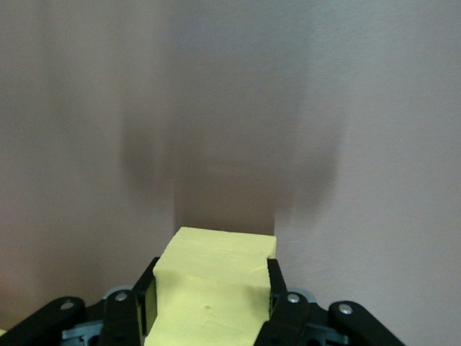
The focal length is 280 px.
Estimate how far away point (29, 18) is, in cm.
19.8
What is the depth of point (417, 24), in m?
0.162
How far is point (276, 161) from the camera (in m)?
0.185
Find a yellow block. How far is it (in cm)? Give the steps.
Pixel: (213, 284)
Endpoints: (157, 285), (268, 296)
Size in the image = √((268 - 157)² + (296 - 285)²) = 112 px
True size ≈ 5.2 cm
Depth = focal length · true size / size in the image = 280 · 5.2 / 112 = 13.0 cm
